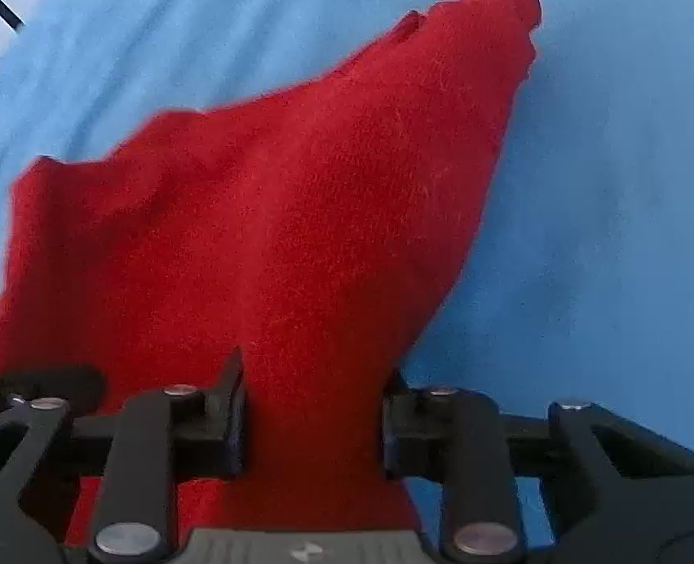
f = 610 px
Input: The point at (134,524) or the point at (152,219), farther from camera?
Output: point at (152,219)
Input: The point at (612,113) or the point at (385,202), farther from camera?
Output: point at (612,113)
Input: The point at (483,354) or the point at (616,449), farther from camera?
Output: point at (483,354)
Input: How far back from the lens is the point at (183,207)? I need it in inches.
Output: 9.1
Input: Straight-line distance, the point at (616,449) to the point at (612,113)? I need it in inches.
Output: 5.4
Input: So how far is the point at (385,202) from the point at (483,354)? I need it in inches.
Output: 2.3
